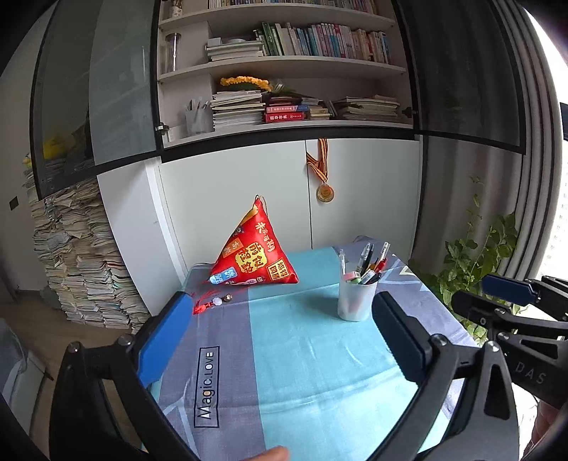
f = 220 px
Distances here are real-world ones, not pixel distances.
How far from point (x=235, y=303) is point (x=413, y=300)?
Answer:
15.4in.
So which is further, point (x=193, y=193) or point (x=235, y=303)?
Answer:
Point (x=193, y=193).
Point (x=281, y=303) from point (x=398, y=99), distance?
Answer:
38.8in.
